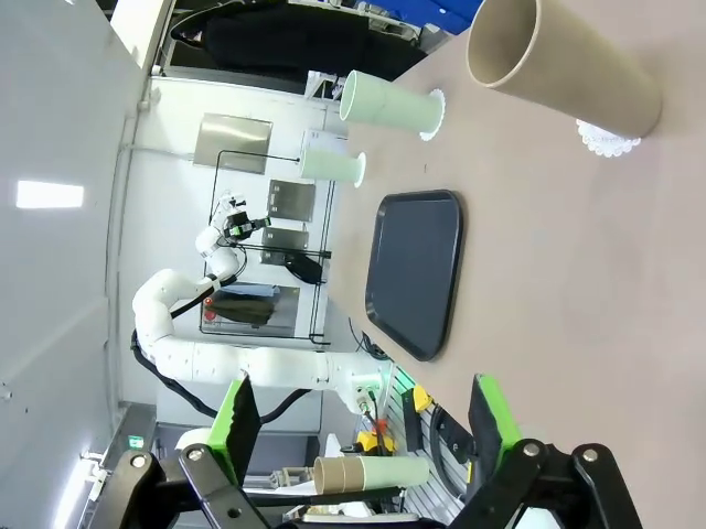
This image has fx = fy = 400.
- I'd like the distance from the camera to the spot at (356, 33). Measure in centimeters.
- 210 cm
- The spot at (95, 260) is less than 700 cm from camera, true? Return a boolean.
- true
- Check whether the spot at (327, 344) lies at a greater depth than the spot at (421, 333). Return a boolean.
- true
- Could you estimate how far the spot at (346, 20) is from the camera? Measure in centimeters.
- 207 cm
